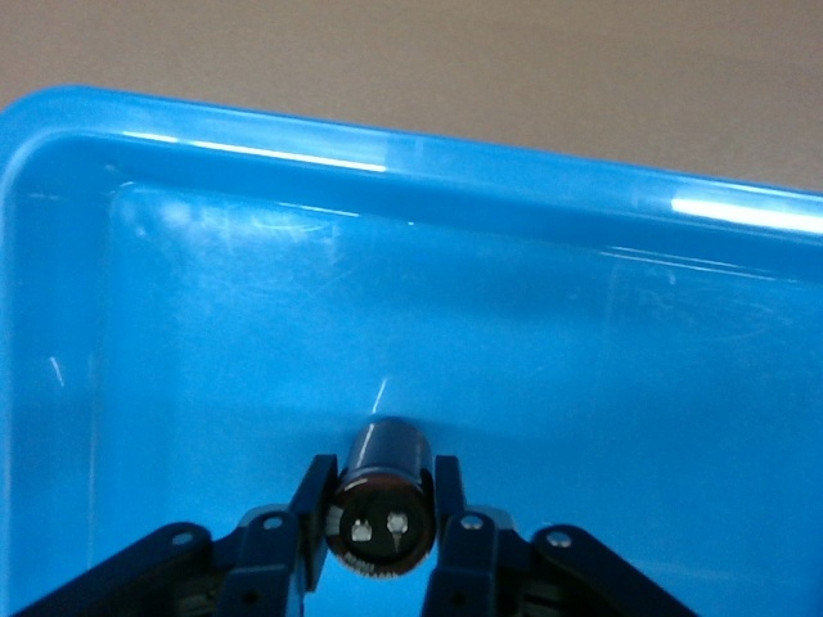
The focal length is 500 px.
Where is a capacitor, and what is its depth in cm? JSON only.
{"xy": [381, 527], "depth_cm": 13.1}
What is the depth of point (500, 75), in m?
0.161
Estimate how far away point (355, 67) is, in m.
0.162
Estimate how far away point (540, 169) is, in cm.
13.4
